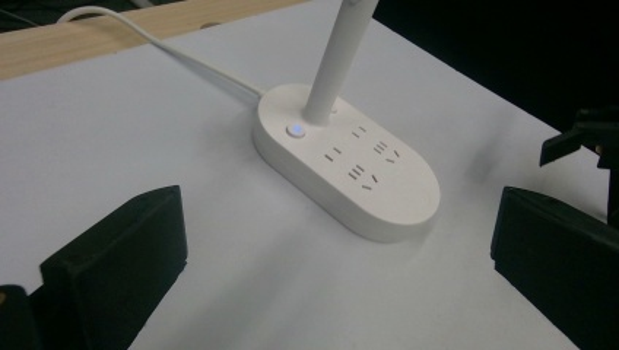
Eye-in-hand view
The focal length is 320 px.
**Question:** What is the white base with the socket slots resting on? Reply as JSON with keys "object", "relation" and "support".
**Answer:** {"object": "white base with socket slots", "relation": "on", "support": "white tabletop surface"}

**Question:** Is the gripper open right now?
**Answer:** Yes, its two dark jaws are spread apart.

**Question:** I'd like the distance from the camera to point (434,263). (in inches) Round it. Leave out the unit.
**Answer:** 10

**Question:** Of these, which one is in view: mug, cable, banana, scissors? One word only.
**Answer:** Cable

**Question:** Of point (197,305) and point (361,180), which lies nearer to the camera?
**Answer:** point (197,305)

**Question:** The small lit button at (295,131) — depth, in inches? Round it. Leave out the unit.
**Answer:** 10

